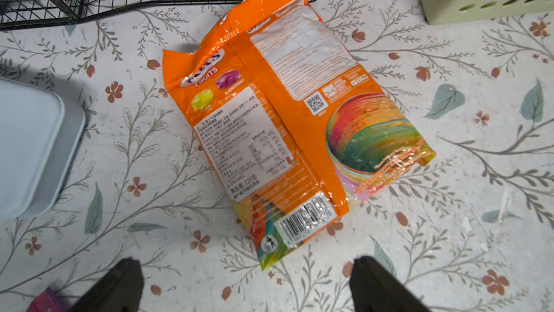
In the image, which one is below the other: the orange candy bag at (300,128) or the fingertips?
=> the fingertips
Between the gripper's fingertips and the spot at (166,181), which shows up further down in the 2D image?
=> the gripper's fingertips
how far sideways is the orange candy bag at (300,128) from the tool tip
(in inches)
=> 1.5 in to the right
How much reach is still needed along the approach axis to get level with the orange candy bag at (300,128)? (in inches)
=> 3.3 in
